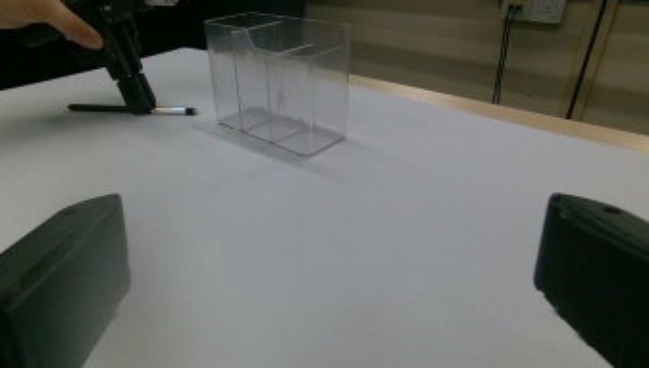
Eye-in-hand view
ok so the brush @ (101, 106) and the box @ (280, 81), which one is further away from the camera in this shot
The brush is farther.
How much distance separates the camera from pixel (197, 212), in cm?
28.7cm.
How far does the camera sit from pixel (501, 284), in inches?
9.1in or so.
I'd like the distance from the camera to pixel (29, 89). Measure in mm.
528mm.
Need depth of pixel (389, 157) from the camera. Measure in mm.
That's 358mm.
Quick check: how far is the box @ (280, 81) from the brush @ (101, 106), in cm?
Best guess: 24.6cm.
